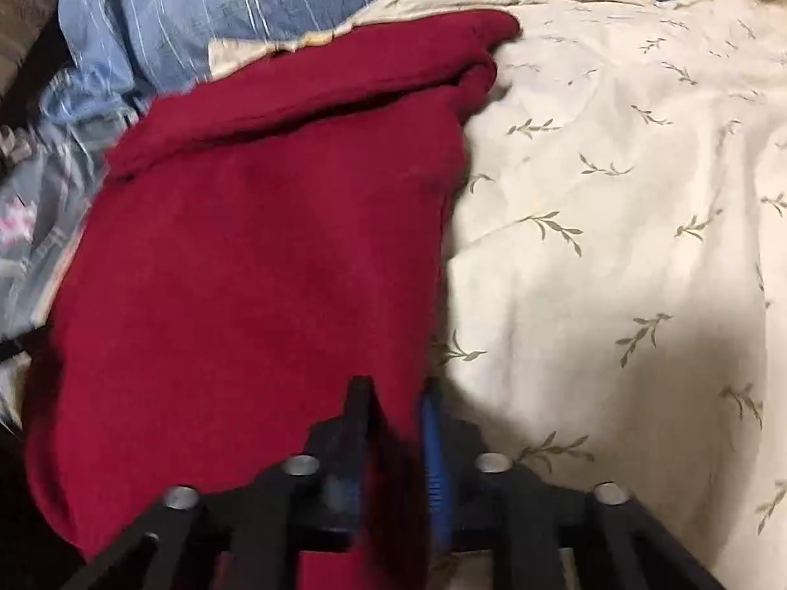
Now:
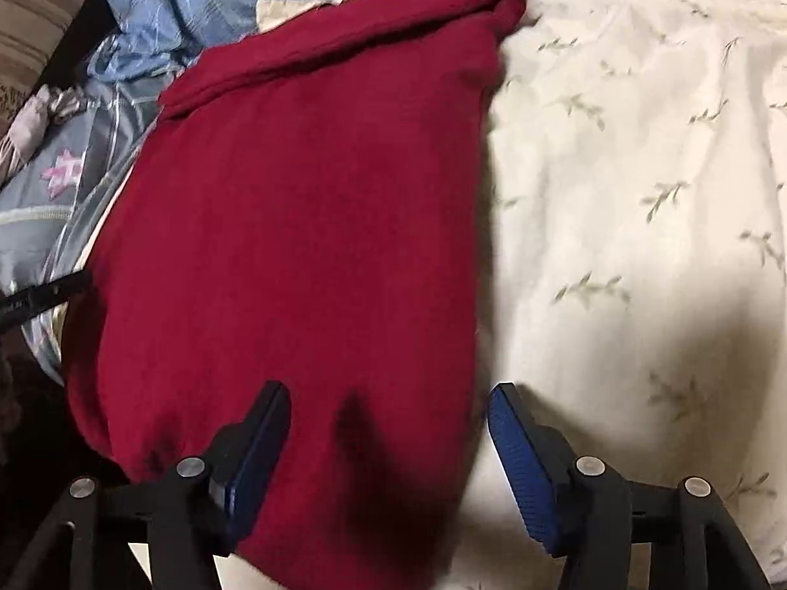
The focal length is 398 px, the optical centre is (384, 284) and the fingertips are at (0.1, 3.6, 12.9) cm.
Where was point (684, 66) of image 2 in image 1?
[671, 153]
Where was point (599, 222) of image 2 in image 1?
[570, 369]
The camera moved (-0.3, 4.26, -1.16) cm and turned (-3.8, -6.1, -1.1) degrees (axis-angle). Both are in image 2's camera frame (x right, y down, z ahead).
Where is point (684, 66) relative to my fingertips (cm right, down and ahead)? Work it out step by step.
Match in image 1: (671, 153)
Lens distortion: too large to triangulate
Depth by eye ≈ 13.2 cm
Right of the camera ≈ 14.8 cm
Down from the camera ≈ -10.8 cm
Offset = (right, down, depth) - fingertips = (14.8, -10.8, 13.2) - (0.1, 3.6, 12.9) = (14.7, -14.4, 0.3) cm
Would closing now pinch that exact spot? no
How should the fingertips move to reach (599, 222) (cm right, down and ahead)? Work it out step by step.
Match in image 1: (570, 369)
Lens distortion: too large to triangulate
Depth by eye ≈ 12.3 cm
Right of the camera ≈ 7.5 cm
Down from the camera ≈ -2.2 cm
Offset = (right, down, depth) - fingertips = (7.5, -2.2, 12.3) - (0.1, 3.6, 12.9) = (7.4, -5.8, -0.6) cm
Would closing now pinch that exact spot? no
